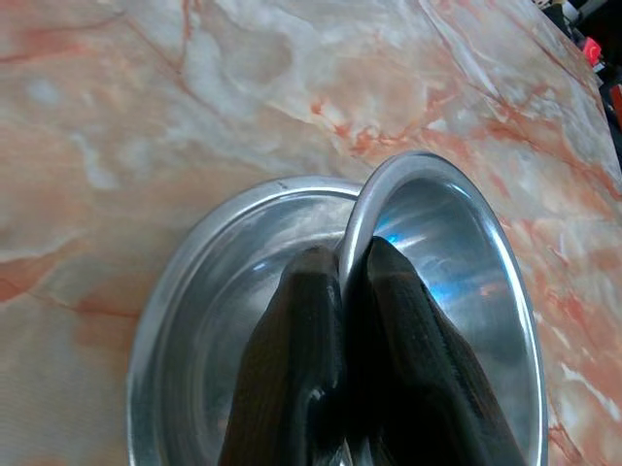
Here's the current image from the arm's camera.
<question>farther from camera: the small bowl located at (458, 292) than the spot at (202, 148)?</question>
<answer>no</answer>
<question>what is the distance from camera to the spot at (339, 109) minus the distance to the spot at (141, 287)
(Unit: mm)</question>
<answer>117</answer>
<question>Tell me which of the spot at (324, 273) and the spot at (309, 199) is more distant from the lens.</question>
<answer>spot at (309, 199)</answer>
